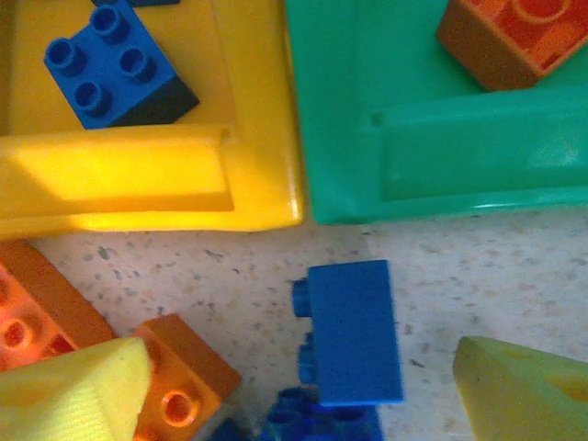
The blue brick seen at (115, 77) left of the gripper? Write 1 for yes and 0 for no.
1

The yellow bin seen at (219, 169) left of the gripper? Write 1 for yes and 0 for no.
1

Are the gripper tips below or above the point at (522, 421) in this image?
above

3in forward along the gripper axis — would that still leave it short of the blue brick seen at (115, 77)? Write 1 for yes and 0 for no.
0

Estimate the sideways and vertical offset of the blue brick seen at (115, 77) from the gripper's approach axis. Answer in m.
left 0.054m / up 0.065m

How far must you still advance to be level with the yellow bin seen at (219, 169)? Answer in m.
~0.006m

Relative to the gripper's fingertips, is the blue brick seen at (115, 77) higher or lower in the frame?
higher

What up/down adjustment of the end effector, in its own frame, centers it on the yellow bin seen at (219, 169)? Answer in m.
up 0.049m

